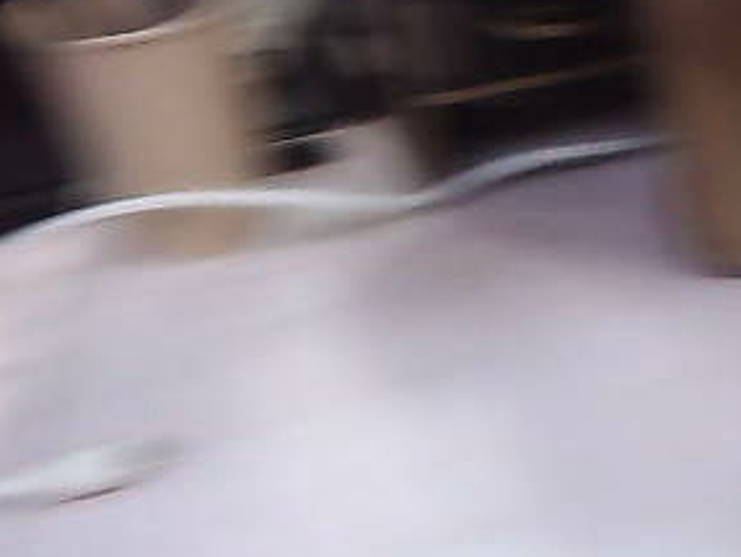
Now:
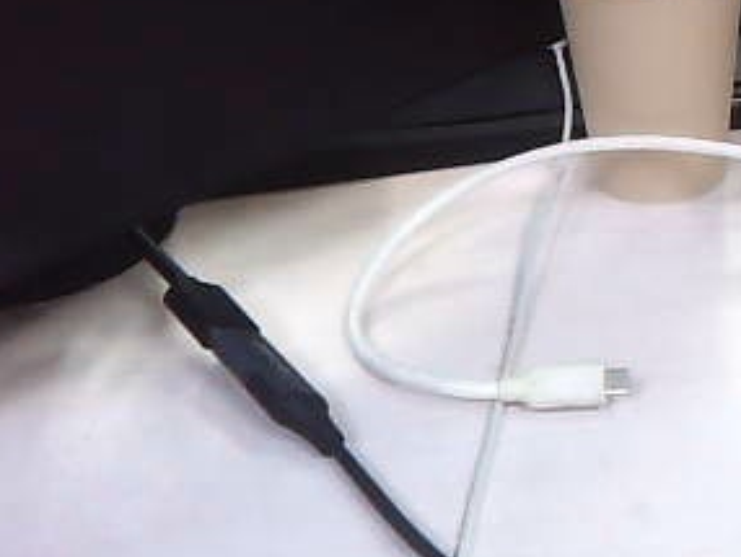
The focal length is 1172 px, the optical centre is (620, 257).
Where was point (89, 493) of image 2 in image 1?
out of view
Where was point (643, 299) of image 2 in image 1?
[187, 361]
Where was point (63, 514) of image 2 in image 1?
out of view
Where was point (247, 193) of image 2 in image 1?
out of view
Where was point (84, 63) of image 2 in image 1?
out of view
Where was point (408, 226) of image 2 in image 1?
out of view
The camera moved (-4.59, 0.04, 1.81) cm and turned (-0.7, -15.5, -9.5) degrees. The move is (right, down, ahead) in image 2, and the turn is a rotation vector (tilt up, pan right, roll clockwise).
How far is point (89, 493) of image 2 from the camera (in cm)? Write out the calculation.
In image 1: out of view, so can't triangulate
Estimated depth: about 33.6 cm
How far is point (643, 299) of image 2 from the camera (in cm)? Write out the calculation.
In image 1: (187, 361)
Lens distortion: small
Without the rotation = (187, 361) rotated by (0.7, 15.5, 9.5) degrees = (512, 298)
Parallax in x = 512 - 643 = -131 px
Pixels from centre = 512 - 620 = -108 px
Depth = (focal length * move right - pixels from centre * move ahead) / parallax = (1172 * (-4.59) - (-108) * 1.81) / (-131) = (-5379.48 - (-195.48)) / (-131) = -5184 / (-131) = 39.6 cm
